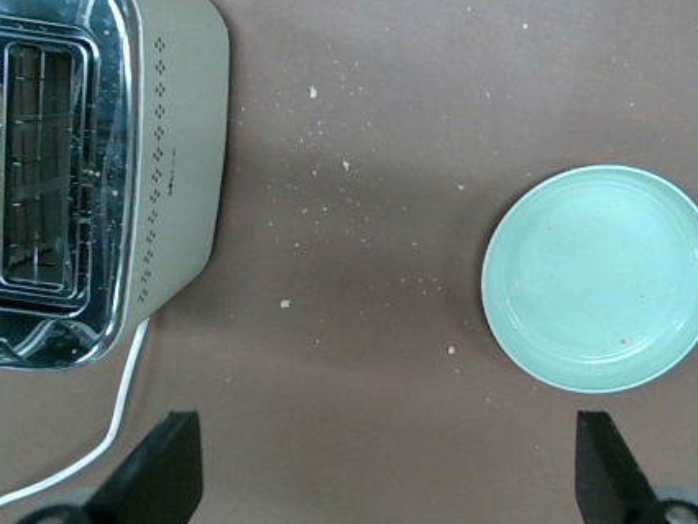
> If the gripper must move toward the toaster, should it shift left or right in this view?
Left
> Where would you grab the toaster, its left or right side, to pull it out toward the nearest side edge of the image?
Left
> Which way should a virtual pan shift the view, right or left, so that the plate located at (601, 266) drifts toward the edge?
Left
